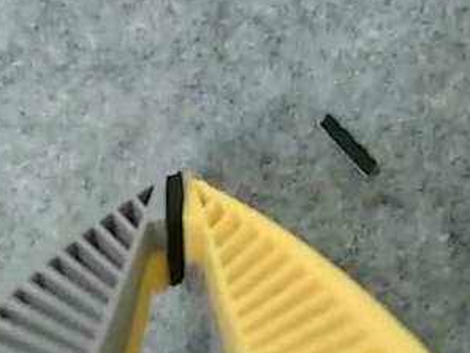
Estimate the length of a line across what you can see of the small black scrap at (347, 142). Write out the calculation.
Physical size ~ 1.4 cm
Opposite edges: (324, 117), (376, 173)
Apparent size = sqrt((376 - 324)**2 + (173 - 117)**2) = 76 px
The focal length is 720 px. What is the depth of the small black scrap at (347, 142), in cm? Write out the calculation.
Depth = focal length * physical size / apparent size = 720 * 1.4 / 76 = 13.3 cm
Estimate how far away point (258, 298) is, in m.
0.096
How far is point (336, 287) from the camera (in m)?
0.096
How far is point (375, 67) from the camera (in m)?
0.133
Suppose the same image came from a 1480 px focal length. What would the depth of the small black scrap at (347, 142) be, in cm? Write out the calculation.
Depth = focal length * physical size / apparent size = 1480 * 1.4 / 76 = 27.3 cm
